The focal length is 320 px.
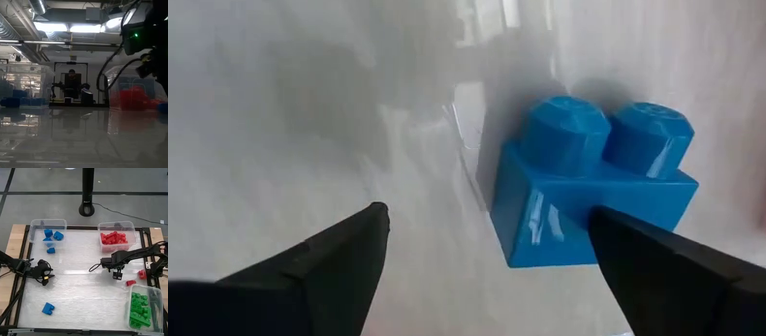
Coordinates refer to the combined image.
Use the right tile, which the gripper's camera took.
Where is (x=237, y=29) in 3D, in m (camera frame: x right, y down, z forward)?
(-0.071, -0.043, 0.095)

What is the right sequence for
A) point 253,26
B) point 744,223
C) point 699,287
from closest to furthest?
point 699,287
point 253,26
point 744,223

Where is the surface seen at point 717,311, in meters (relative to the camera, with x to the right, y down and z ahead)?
(0.050, 0.028, 0.062)

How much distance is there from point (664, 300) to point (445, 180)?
0.09 m

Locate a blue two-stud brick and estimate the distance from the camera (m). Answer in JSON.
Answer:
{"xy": [589, 183], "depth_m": 0.106}

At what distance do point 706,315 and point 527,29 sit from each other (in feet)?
0.31

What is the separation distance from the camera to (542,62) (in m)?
0.12

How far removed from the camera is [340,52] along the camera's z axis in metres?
0.10

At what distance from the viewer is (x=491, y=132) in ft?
0.41

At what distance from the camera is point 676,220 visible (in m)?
0.12

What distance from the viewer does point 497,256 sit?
0.527ft

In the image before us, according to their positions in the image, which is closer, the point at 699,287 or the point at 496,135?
the point at 699,287

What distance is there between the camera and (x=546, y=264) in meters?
0.12

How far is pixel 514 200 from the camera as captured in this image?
117mm

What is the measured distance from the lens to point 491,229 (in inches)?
5.95

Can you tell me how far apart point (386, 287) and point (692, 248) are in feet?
0.44

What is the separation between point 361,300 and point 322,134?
63 millimetres

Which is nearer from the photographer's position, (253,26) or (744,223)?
(253,26)
